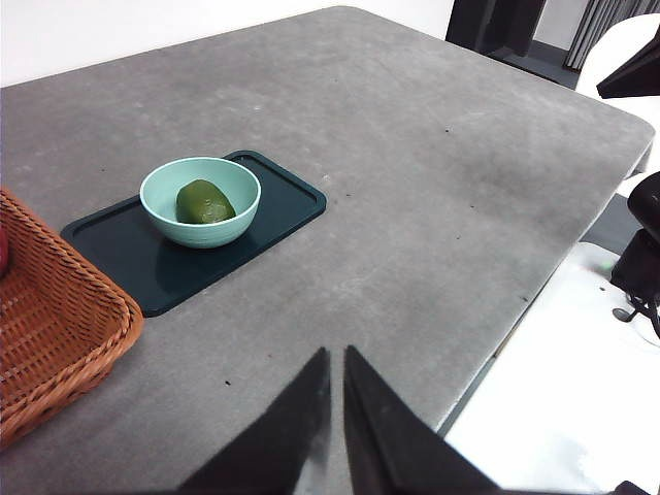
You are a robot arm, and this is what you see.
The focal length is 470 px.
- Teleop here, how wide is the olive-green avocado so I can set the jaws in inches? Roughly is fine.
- 2 inches
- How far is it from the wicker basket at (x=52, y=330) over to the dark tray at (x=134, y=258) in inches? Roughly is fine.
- 4 inches
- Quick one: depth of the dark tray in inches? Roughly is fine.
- 19 inches
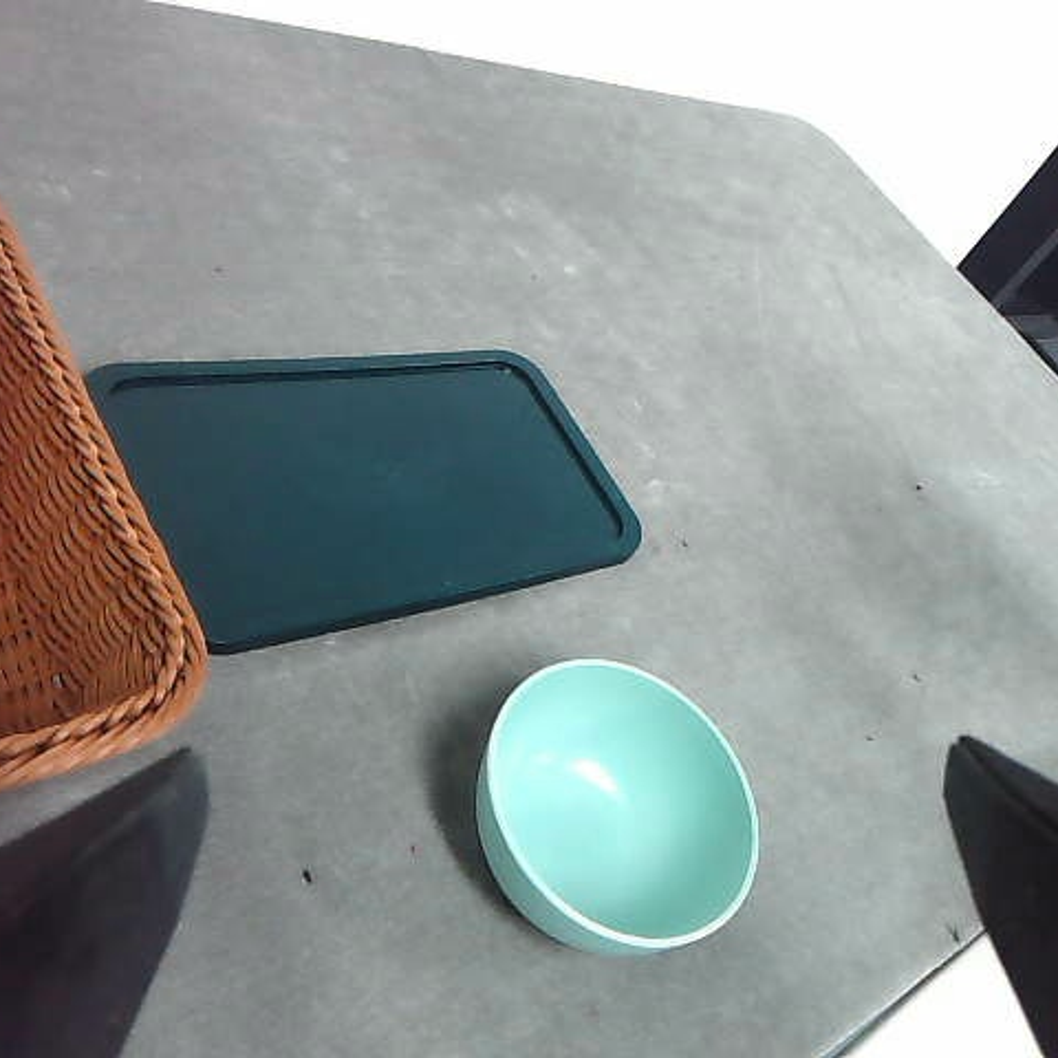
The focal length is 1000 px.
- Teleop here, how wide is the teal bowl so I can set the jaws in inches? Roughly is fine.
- 5 inches
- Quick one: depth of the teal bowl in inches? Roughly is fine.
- 18 inches
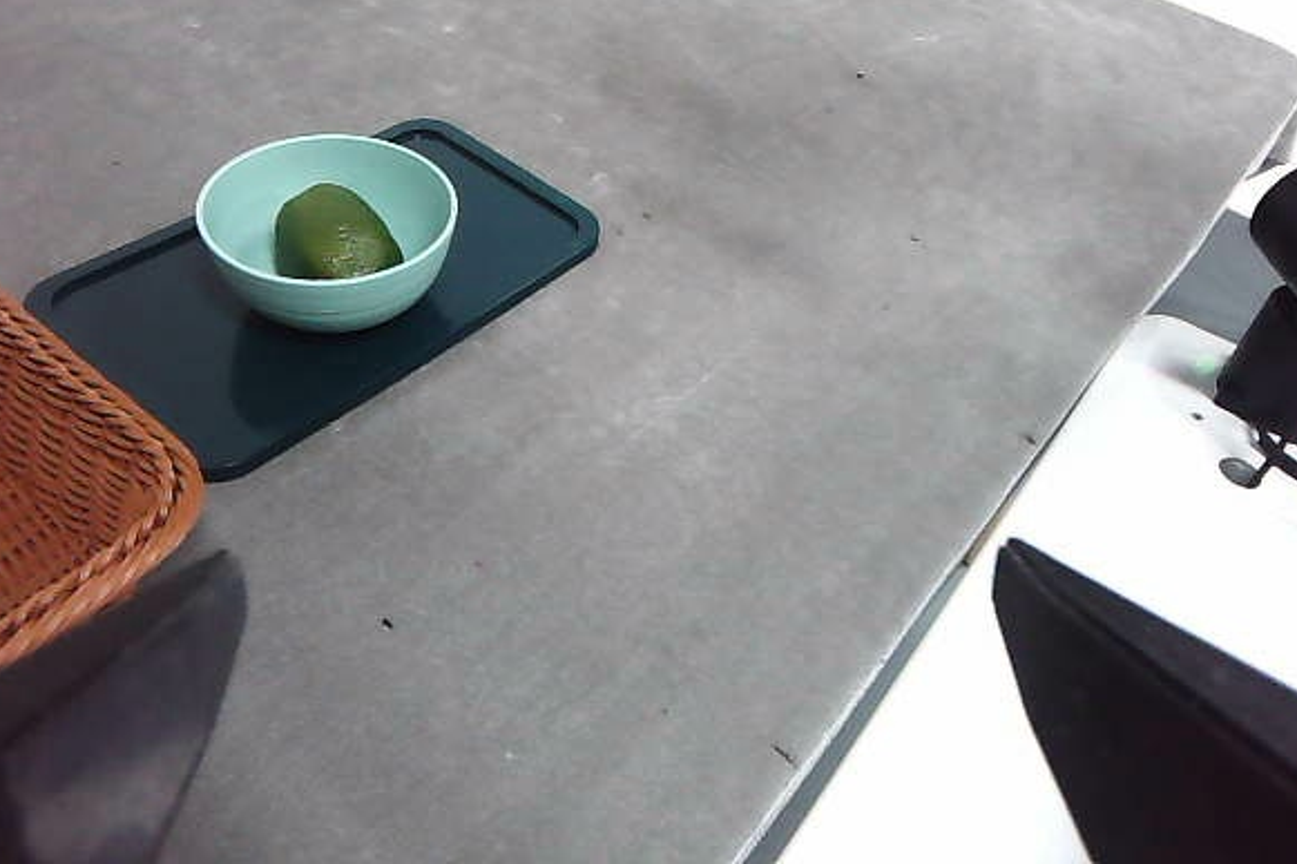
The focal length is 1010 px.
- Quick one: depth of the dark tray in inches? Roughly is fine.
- 23 inches
